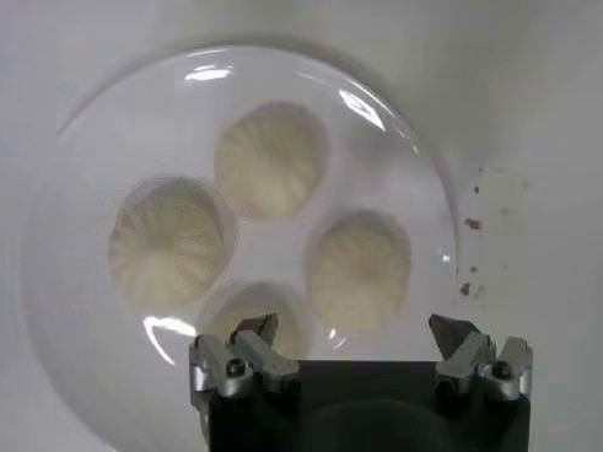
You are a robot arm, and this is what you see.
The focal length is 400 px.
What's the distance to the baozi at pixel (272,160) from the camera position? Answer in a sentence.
It's roughly 12.3in from the lens.

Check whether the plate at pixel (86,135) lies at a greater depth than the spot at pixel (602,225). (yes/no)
No.

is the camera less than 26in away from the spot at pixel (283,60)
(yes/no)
Yes.

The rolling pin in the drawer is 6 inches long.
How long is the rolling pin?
The rolling pin is 6 inches long.

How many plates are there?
One

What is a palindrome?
A palindrome is a word or phrase that reads the same forwards and backwards.

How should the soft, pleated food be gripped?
Gently, without squeezing

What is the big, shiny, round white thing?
A plate

